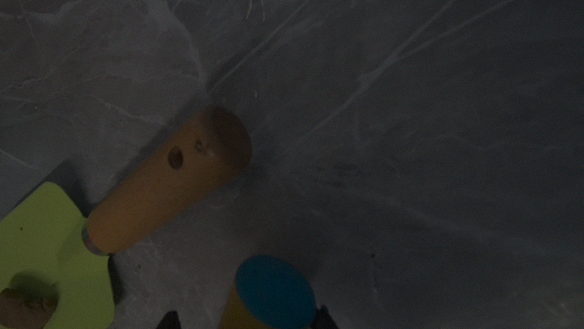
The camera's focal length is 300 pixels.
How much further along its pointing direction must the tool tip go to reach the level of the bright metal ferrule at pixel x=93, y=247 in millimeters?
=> Estimated 36 millimeters.
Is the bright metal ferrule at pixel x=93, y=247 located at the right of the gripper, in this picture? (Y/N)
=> N.
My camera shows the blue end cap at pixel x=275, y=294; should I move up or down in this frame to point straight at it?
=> Looks like up.
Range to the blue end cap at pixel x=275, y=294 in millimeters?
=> 87 millimeters, roughly.
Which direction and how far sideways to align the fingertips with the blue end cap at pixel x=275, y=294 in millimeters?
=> Maybe 7 millimeters right.
